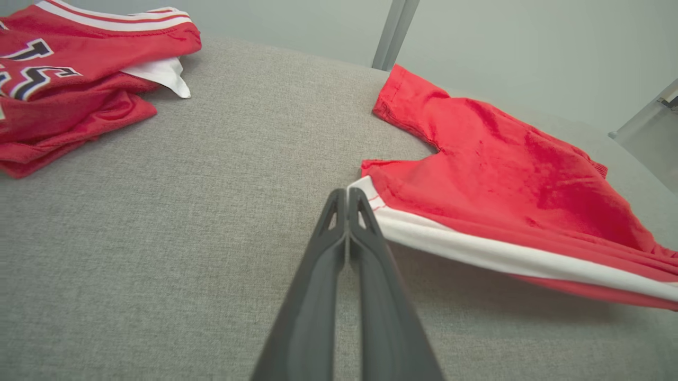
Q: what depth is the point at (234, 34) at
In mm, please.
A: The camera is 644mm from the point at (234, 34).
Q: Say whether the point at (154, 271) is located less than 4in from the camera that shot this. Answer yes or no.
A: No
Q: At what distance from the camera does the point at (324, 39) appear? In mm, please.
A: Looks like 671mm.
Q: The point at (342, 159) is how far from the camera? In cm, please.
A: Roughly 24.8cm from the viewpoint.
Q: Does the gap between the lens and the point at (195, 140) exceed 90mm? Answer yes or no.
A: Yes
